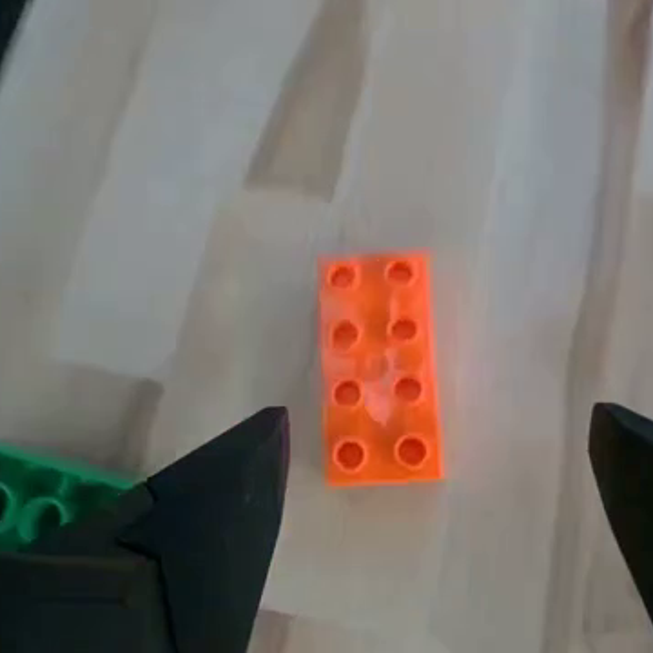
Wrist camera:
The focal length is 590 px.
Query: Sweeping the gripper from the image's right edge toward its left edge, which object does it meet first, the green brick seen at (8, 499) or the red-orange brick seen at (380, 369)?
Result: the red-orange brick
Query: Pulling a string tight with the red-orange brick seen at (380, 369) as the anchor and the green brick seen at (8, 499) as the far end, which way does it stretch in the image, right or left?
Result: left
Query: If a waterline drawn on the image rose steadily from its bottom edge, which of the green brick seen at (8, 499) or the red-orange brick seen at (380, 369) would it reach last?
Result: the red-orange brick
